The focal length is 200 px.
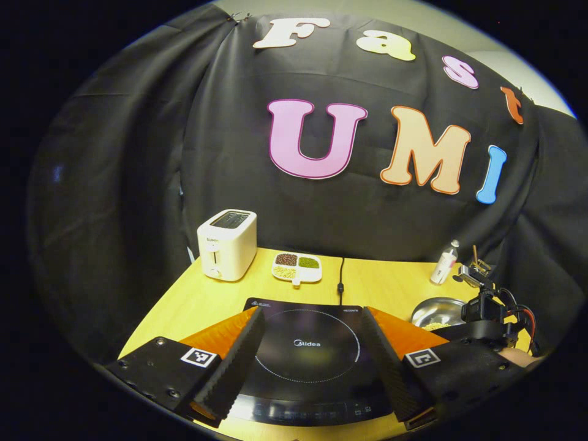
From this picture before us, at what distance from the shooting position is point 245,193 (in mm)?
653

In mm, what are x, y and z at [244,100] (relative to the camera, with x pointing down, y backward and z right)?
(-464, -537, -183)

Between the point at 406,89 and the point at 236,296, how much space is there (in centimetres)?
86.5

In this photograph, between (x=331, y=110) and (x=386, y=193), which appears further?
(x=386, y=193)

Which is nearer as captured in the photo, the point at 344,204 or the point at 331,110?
the point at 331,110

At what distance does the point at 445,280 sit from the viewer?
0.533 meters

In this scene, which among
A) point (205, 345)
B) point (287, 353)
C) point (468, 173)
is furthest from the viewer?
point (468, 173)

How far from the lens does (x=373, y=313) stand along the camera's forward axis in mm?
121

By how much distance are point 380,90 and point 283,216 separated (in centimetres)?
58.5

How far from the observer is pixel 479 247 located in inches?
22.30

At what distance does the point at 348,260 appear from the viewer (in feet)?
2.192

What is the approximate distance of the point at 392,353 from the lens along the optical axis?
6.8cm

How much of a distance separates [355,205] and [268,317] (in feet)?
1.494

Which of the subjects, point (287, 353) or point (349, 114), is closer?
point (287, 353)

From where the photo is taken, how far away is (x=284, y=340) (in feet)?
0.951

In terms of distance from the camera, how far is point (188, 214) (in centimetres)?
70.1

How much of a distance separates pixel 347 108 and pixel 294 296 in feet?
2.055

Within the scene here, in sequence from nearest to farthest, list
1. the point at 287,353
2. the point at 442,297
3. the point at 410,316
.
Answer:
the point at 287,353 < the point at 442,297 < the point at 410,316

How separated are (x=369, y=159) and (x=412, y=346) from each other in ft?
1.881

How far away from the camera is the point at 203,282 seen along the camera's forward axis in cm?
47.9

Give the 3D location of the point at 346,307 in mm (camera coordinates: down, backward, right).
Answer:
(220, -386, 114)

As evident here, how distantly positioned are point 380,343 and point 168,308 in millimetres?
465

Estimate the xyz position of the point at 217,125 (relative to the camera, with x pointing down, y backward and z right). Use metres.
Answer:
(-0.376, -0.576, -0.276)
